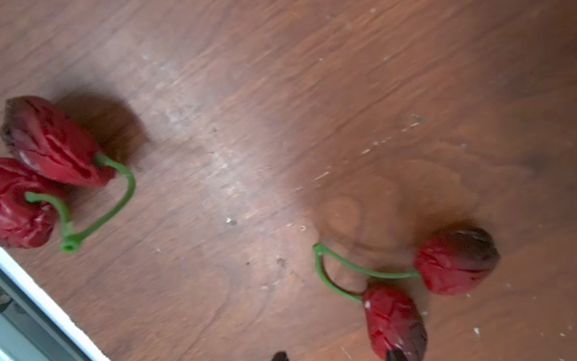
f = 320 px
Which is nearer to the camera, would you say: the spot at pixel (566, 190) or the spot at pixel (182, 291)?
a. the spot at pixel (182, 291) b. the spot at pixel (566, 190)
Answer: b.
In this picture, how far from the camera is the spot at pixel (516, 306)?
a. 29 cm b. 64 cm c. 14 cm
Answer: c.
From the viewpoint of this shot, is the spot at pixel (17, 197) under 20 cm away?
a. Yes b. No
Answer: a.
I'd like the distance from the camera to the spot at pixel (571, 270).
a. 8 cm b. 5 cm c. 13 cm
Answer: c.
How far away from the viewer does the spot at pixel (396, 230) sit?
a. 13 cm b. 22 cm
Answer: a.
